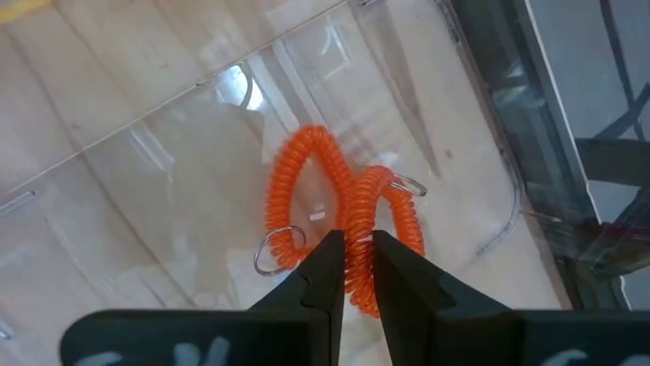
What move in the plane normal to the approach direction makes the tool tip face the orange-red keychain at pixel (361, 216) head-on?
Right 0.1 centimetres, up 0.7 centimetres.

